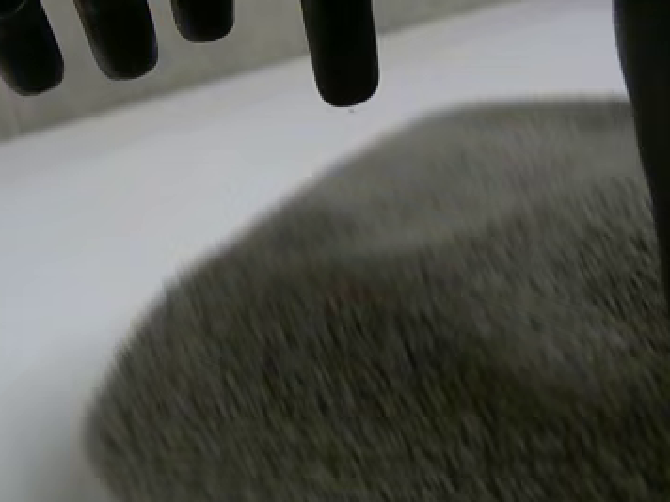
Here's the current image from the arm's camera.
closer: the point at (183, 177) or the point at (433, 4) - the point at (183, 177)
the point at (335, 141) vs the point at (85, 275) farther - the point at (335, 141)
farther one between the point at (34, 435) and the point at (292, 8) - the point at (292, 8)
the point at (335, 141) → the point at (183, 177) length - 10 centimetres
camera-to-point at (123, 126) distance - 62 centimetres
